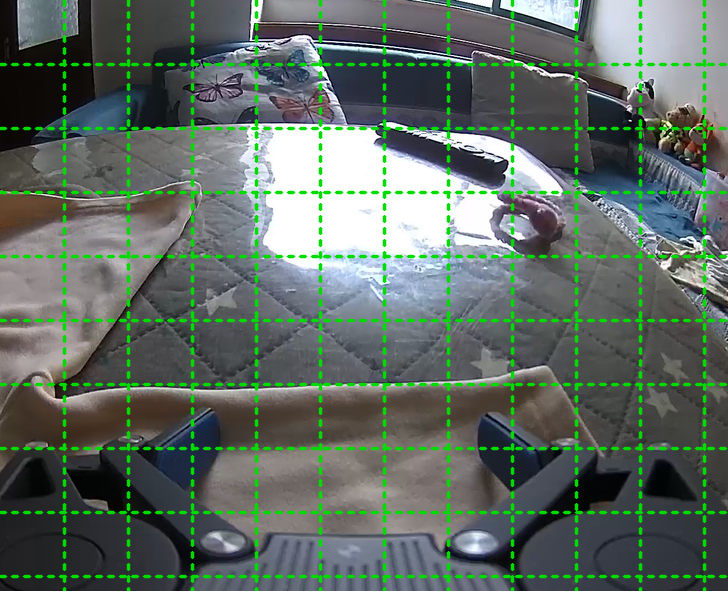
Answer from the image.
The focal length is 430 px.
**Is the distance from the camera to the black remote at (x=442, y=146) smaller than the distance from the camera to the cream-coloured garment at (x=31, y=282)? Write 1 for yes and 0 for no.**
0

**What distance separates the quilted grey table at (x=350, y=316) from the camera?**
approx. 222 millimetres

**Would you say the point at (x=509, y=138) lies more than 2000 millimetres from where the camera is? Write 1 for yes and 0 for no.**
0

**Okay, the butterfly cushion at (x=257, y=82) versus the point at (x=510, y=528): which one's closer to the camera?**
the point at (x=510, y=528)

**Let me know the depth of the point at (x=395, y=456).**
approx. 155 millimetres

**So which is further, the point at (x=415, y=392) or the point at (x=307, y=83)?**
the point at (x=307, y=83)

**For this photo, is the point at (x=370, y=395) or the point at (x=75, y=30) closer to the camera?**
the point at (x=370, y=395)

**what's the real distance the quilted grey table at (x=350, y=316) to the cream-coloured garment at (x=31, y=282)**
approx. 206 millimetres

